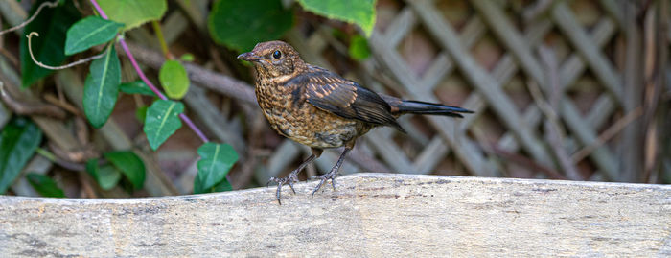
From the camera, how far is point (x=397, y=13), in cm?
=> 130.7 centimetres
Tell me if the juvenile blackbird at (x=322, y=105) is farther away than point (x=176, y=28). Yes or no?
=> No
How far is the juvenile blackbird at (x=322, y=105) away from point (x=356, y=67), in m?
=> 0.397 metres
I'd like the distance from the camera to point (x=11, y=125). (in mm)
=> 1035 millimetres
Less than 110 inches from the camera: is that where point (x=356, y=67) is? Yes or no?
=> Yes
